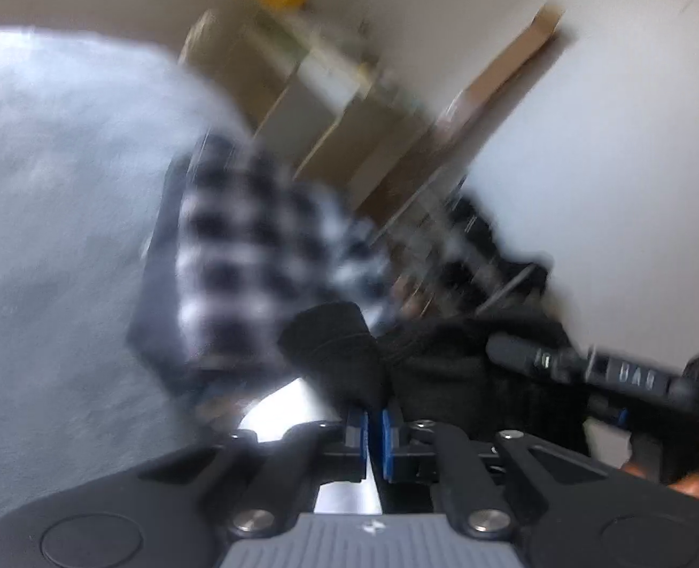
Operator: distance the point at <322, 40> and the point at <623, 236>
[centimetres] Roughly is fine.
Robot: 119 cm.
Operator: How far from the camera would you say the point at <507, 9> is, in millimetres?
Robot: 1180 mm.
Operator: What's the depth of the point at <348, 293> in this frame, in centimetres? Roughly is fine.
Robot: 43 cm.
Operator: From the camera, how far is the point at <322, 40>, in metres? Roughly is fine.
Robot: 1.20 m.
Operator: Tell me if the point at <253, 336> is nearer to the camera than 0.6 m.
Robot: Yep.
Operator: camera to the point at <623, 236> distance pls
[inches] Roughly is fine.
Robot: 43 in.
